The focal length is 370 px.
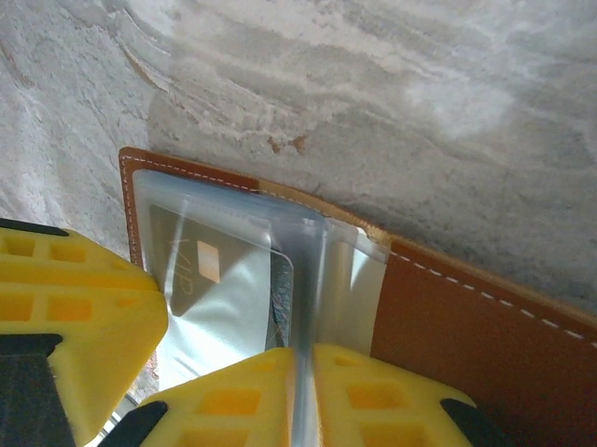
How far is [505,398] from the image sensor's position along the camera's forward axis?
0.225ft

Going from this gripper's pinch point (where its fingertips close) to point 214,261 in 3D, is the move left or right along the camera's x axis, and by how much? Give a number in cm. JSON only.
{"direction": "left", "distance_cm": 2.5}

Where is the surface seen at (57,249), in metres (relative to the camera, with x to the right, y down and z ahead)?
(-0.077, 0.008, 0.115)

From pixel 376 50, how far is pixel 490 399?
0.072 meters

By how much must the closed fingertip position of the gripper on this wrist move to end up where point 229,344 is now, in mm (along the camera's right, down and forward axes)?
(-22, 0, 14)

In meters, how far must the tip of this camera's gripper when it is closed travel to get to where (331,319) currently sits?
0.014

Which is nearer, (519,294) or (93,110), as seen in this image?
(519,294)

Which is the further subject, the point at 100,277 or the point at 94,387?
the point at 100,277

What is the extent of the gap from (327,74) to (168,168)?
0.062 m

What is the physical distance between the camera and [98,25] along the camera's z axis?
120 mm

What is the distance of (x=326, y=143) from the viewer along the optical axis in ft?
0.274

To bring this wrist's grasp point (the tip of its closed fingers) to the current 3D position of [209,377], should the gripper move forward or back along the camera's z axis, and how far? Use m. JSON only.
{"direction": "back", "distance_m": 0.020}

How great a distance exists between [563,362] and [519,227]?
2.4cm

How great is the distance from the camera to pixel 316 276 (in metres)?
0.088

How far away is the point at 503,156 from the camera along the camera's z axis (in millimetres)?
64

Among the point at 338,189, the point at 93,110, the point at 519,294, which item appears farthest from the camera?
the point at 93,110

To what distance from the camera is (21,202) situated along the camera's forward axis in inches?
8.52

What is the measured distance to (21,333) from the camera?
80 millimetres

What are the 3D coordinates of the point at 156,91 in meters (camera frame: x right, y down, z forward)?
(-0.045, -0.041, 0.113)

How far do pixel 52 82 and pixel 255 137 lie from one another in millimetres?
112

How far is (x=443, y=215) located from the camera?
73 millimetres

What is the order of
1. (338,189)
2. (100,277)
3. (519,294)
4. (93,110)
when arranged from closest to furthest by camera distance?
1. (519,294)
2. (338,189)
3. (100,277)
4. (93,110)

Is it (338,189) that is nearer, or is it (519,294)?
(519,294)

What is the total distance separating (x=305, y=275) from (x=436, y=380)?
1.43 inches

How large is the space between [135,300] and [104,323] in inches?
0.56

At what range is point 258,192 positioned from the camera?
0.322 ft

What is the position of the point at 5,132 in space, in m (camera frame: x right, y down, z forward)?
(-0.162, -0.050, 0.198)
